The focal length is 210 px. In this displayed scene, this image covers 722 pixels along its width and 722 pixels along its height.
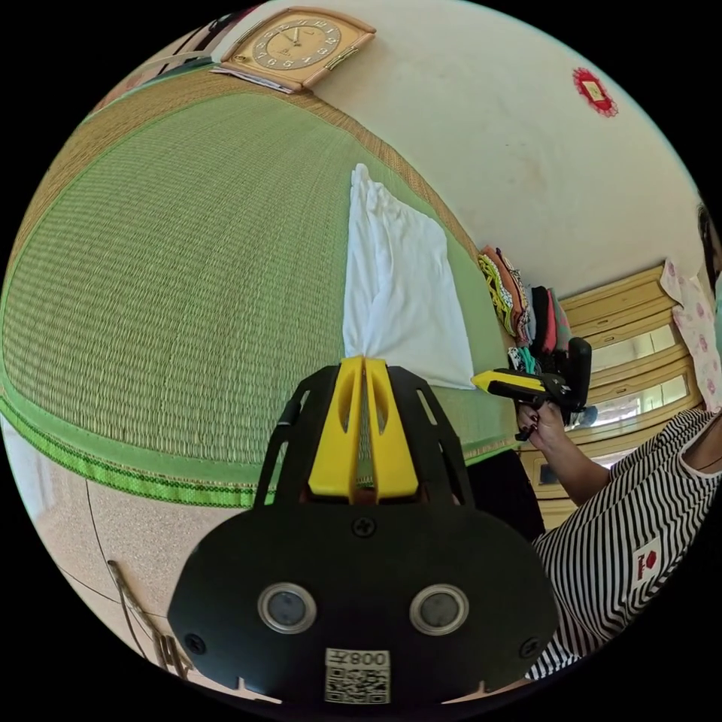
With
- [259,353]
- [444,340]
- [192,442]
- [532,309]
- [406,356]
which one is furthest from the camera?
[532,309]

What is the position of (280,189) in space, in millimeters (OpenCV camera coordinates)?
(-109, -233, 205)

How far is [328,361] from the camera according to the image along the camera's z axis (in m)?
0.193

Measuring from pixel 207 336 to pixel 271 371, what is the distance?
0.057 m

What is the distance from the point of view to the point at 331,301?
0.711 feet

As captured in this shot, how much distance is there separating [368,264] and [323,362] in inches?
6.32

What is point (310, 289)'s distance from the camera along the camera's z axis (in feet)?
0.664

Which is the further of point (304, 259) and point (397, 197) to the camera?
point (397, 197)

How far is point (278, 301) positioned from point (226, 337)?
0.058 metres

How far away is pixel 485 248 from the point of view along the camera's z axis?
3.071 ft

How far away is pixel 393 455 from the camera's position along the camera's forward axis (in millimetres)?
71

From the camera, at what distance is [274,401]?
0.499 ft

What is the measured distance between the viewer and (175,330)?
0.114 m

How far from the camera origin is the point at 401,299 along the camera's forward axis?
0.960 ft

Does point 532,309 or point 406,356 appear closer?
point 406,356

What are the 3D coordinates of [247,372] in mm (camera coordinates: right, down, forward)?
(-88, 3, 145)

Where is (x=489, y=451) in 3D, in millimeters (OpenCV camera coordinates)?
(295, 194, 421)

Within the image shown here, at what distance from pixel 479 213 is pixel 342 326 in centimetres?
110.3

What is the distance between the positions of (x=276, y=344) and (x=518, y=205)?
1.255m

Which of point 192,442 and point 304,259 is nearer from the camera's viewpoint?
point 192,442

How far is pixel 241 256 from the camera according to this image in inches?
6.27

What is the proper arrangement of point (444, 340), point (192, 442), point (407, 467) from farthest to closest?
1. point (444, 340)
2. point (192, 442)
3. point (407, 467)
